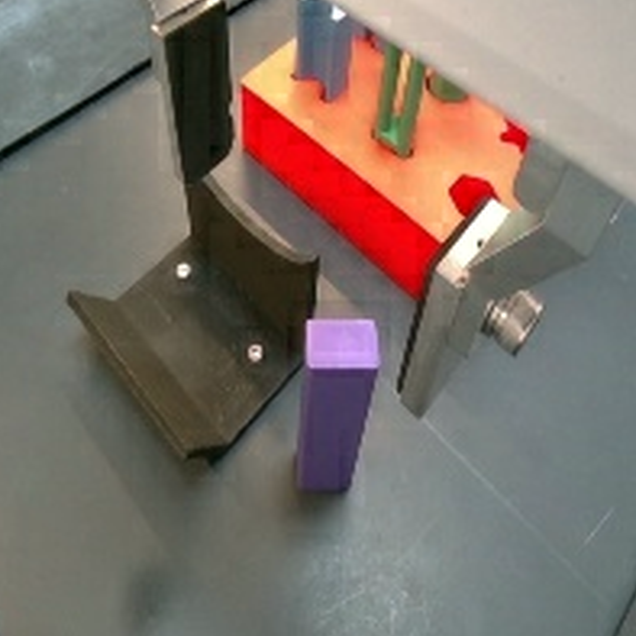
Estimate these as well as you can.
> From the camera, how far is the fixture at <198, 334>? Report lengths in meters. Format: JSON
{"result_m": 0.338}
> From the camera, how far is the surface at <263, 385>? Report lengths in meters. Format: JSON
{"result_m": 0.324}
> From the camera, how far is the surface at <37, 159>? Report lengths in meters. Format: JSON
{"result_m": 0.416}
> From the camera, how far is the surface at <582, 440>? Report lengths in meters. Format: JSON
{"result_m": 0.331}
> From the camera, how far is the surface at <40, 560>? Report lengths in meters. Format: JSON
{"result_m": 0.267}
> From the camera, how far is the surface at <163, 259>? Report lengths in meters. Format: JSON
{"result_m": 0.366}
